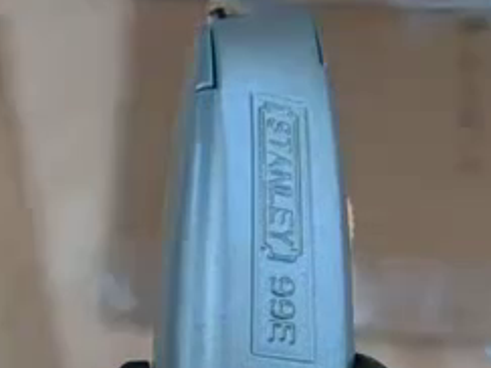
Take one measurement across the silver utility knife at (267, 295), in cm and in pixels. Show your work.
True size ≈ 2.7 cm
Edges: (166, 295), (348, 295)
Size in the image = 348 - 166 = 182 px
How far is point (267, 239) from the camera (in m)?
0.101
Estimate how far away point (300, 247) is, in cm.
10.1
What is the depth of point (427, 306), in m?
0.194
